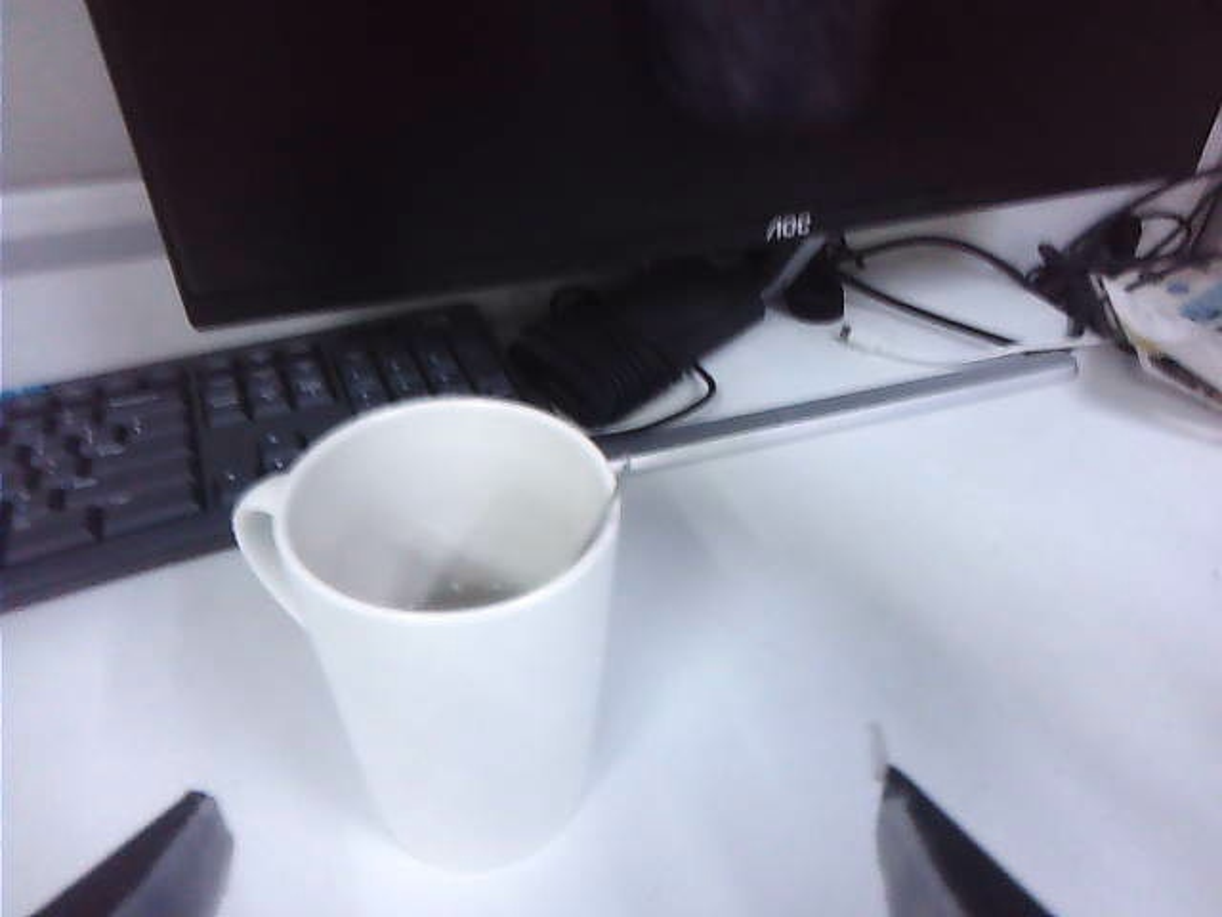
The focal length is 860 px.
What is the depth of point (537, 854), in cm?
27.2
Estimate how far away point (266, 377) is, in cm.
42.8
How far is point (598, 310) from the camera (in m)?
0.455
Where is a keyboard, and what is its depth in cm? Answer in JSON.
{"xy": [128, 463], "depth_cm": 37.3}
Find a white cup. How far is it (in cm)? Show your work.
Position in the image: (440, 554)
Edges: (373, 411), (580, 801)
Size in pixels = sqrt((580 - 373)^2 + (801 - 411)^2) = 442 px
Actual size: about 14.0 cm
Depth = focal length * actual size / size in pixels = 860 * 14.0 / 442 = 27.2 cm
